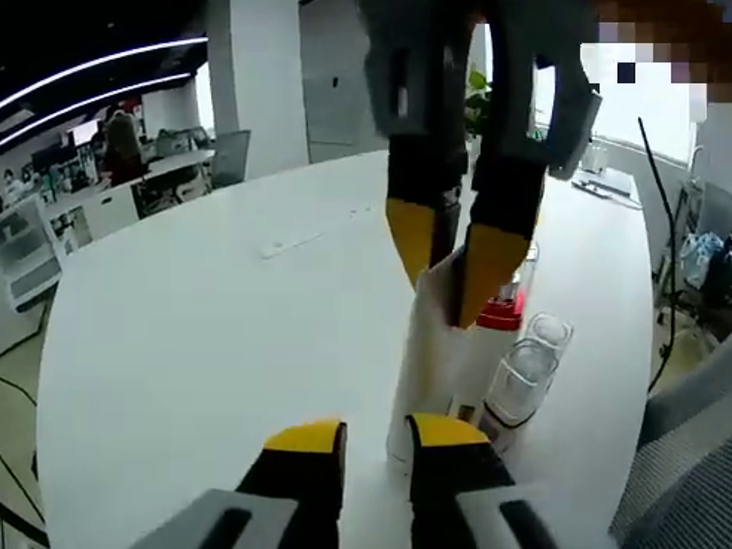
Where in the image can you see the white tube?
(435,348)

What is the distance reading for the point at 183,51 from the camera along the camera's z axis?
11.461ft

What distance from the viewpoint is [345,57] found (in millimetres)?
2996

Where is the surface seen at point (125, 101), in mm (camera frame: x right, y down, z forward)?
(-3820, -2752, 3329)

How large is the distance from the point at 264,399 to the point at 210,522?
24.7 centimetres

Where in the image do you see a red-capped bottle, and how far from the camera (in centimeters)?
[508, 307], 16.9 centimeters

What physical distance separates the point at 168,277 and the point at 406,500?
50.2 centimetres

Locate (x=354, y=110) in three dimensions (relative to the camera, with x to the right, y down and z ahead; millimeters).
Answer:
(-123, -1849, 3221)

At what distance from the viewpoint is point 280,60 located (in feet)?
7.960

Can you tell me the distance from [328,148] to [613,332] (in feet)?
12.646

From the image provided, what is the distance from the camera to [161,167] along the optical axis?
80.72 inches

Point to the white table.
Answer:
(179,319)

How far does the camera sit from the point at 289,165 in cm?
298.3

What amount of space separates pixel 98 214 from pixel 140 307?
1911 millimetres

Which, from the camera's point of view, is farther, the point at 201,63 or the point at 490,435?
the point at 201,63

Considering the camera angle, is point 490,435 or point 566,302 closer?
point 490,435

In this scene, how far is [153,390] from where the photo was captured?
26.8cm

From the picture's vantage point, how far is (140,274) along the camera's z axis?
493 mm

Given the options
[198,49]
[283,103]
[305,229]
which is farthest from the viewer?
[198,49]

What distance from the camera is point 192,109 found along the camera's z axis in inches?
166.00
